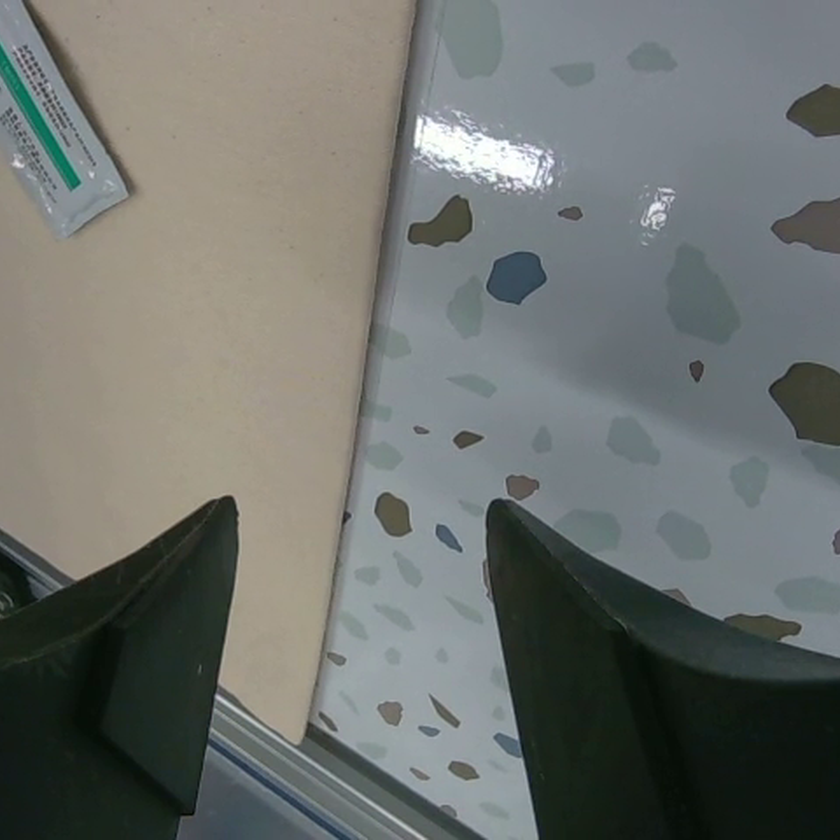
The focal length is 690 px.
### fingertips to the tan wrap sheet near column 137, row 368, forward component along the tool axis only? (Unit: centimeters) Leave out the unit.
10.3

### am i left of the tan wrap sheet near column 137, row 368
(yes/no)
No.

